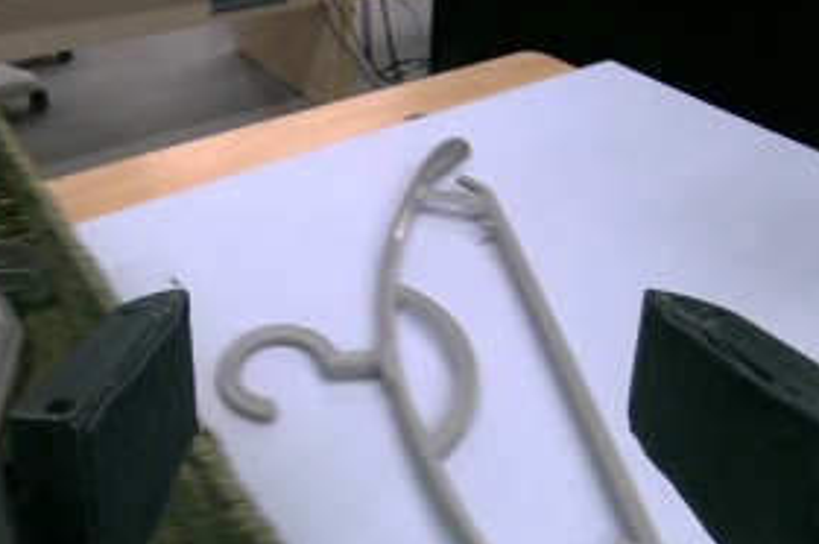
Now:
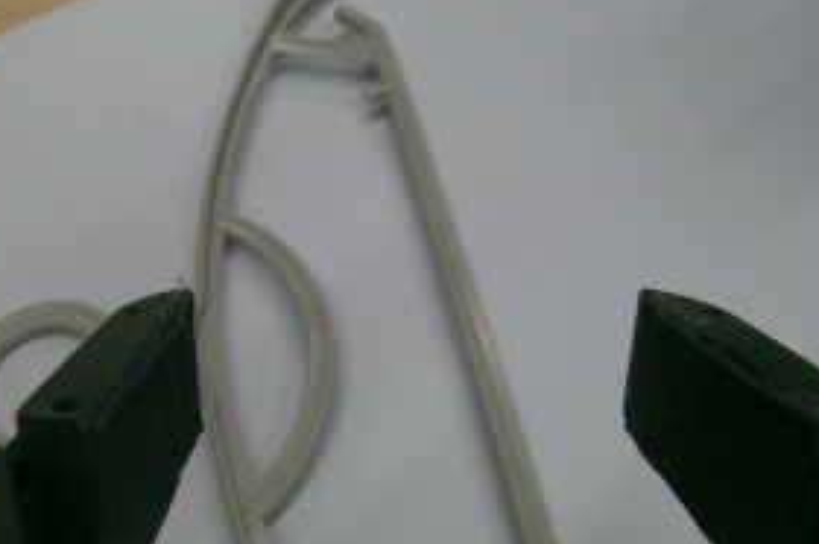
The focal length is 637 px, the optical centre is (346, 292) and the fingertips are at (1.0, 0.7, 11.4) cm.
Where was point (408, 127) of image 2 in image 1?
[512, 246]
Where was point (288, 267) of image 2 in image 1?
[440, 318]
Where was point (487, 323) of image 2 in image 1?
[573, 359]
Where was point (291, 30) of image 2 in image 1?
[428, 186]
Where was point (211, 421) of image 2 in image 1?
[394, 402]
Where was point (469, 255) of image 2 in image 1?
[559, 324]
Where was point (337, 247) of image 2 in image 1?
[469, 312]
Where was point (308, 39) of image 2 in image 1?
[441, 191]
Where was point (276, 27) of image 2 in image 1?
[419, 183]
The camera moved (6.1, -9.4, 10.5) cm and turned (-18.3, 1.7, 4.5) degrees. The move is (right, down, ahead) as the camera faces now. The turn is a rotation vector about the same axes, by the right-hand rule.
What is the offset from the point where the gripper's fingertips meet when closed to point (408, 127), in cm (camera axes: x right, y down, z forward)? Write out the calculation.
Same point in image 1: (512, 246)
Lens distortion: small
With the camera's turn undone = (512, 246) rotated by (18.3, -1.7, -4.5) degrees = (492, 17)
Shift in y = 17 - 127 = -110 px
Pixels from centre = 17 - 292 = -275 px
Depth = (focal length * move down - pixels from centre * move ahead) / shift = (637 * (-9.4) - (-275) * 10.5) / (-110) = (-5987.8 - (-2887.5)) / (-110) = -3100.3 / (-110) = 28.2 cm
Right of the camera = (x - centre x) * depth / focal length = (408 - 346) * 28.2 / 637 = 2.7 cm
Down from the camera = (y - centre y) * depth / focal length = (127 - 292) * 28.2 / 637 = -7.3 cm
From the fingertips = (right, down, depth) - fingertips = (2.7, -7.3, 28.2) - (1.0, 0.7, 11.4) = (1.7, -8.0, 16.8) cm
Between the fingers? no
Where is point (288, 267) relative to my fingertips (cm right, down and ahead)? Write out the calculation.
Same point in image 1: (440, 318)
Lens distortion: small
With the camera's turn undone = (440, 318) rotated by (18.3, -1.7, -4.5) degrees = (418, 103)
Shift in y = 103 - 267 = -164 px
Pixels from centre = 103 - 292 = -189 px
Depth = (focal length * move down - pixels from centre * move ahead) / shift = (637 * (-9.4) - (-189) * 10.5) / (-164) = (-5987.8 - (-1984.5)) / (-164) = -4003.3 / (-164) = 24.4 cm
Right of the camera = (x - centre x) * depth / focal length = (288 - 346) * 24.4 / 637 = -2.2 cm
Down from the camera = (y - centre y) * depth / focal length = (267 - 292) * 24.4 / 637 = -1.0 cm
From the fingertips = (right, down, depth) - fingertips = (-2.2, -1.0, 24.4) - (1.0, 0.7, 11.4) = (-3.2, -1.7, 13.0) cm
Between the fingers? no
